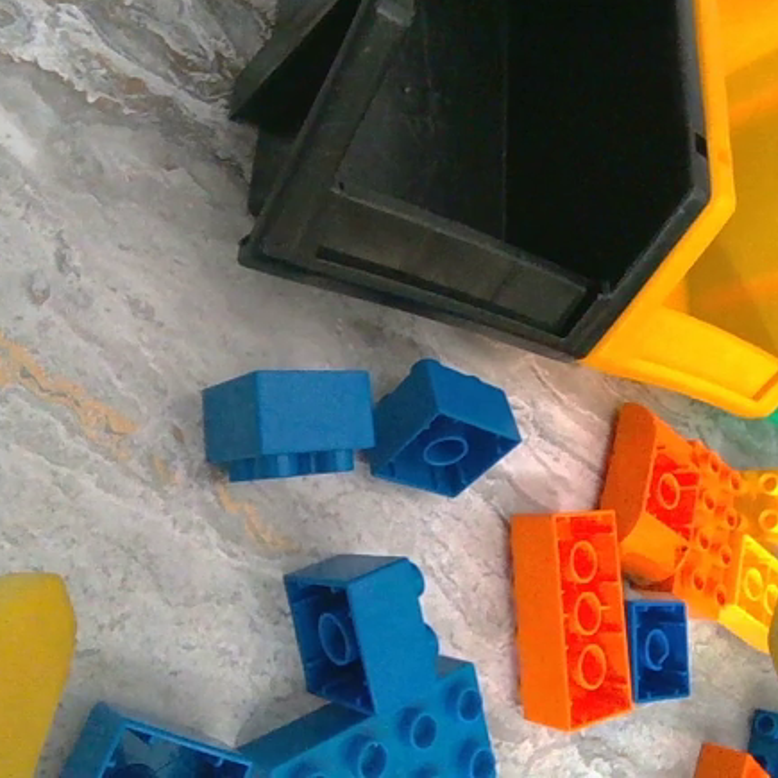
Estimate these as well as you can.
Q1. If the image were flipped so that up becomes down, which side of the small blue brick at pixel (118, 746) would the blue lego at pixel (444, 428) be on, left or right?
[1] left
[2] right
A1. [2] right

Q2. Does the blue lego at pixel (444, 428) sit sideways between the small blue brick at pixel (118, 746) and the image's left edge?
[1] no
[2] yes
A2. [1] no

